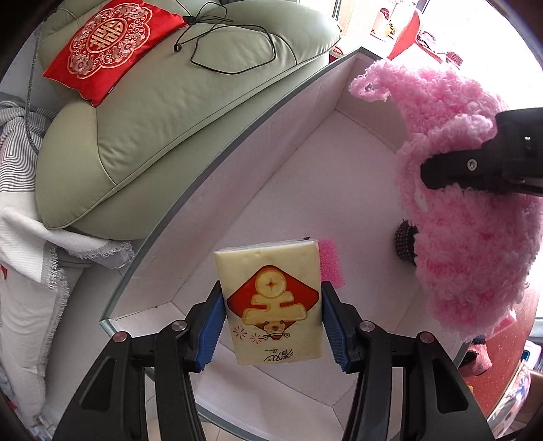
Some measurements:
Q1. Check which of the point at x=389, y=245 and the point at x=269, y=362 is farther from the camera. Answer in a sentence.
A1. Of the point at x=389, y=245 and the point at x=269, y=362, the more distant from the viewpoint is the point at x=389, y=245.

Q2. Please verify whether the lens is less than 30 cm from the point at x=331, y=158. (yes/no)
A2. yes

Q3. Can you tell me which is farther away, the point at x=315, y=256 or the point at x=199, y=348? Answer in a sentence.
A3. Of the pair the point at x=315, y=256 and the point at x=199, y=348, the one farther out is the point at x=315, y=256.

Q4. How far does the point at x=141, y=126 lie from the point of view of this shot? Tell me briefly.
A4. The depth of the point at x=141, y=126 is 33.1 cm.

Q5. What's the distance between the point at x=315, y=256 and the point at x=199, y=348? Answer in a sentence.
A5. The 3D distance between the point at x=315, y=256 and the point at x=199, y=348 comes to 6.7 cm.

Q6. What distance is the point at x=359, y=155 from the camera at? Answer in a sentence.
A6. The distance from the camera to the point at x=359, y=155 is 20.4 cm.

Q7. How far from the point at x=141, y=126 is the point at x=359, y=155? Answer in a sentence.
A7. The Euclidean distance from the point at x=359, y=155 to the point at x=141, y=126 measures 41.3 cm.

